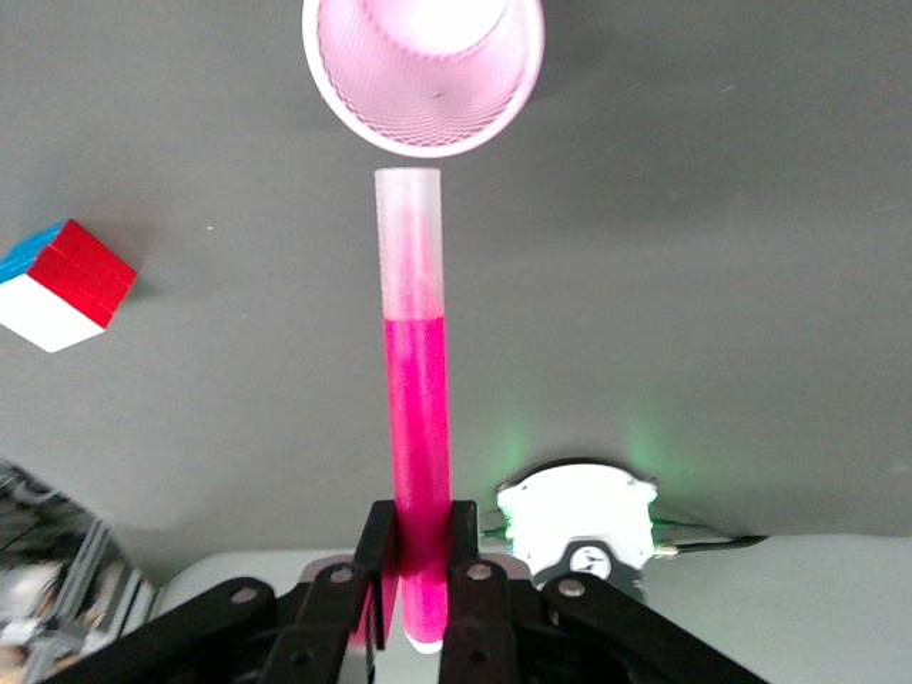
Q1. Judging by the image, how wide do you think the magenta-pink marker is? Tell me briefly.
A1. The real width of the magenta-pink marker is roughly 15 mm.

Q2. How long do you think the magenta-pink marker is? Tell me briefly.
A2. Tip to tip, the magenta-pink marker measures about 128 mm.

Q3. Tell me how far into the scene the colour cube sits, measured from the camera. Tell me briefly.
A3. From the viewpoint of this photo, the colour cube is 370 mm away.

